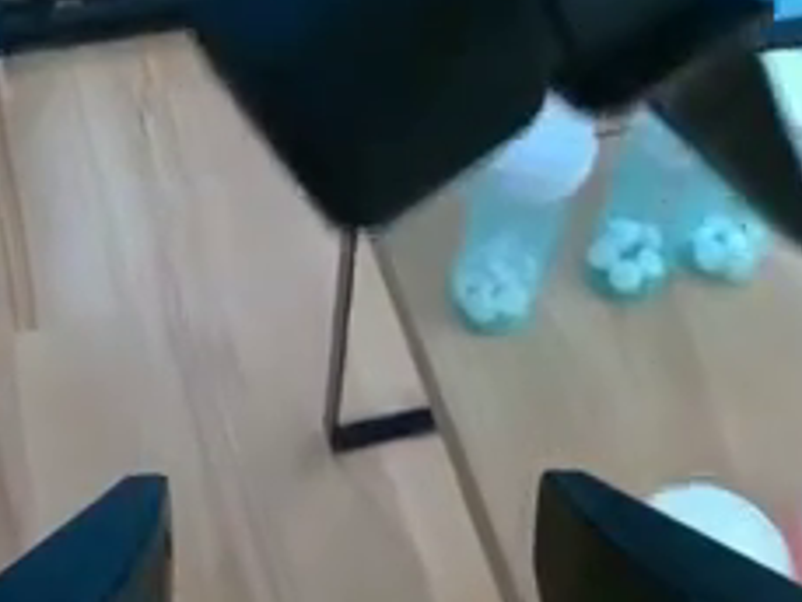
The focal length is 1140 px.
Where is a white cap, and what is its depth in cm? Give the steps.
Position in the image: (719, 502)
Opposite edges: (669, 487), (786, 551)
Span in pixels = sqrt((786 - 669)**2 + (551 - 487)**2) = 133 px
True span ~ 2.2 cm
Distance from the camera = focal length * true span / span in pixels = 1140 * 2.2 / 133 = 18.9 cm
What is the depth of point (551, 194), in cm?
25.9
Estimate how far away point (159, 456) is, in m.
0.437
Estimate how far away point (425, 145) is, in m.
0.161
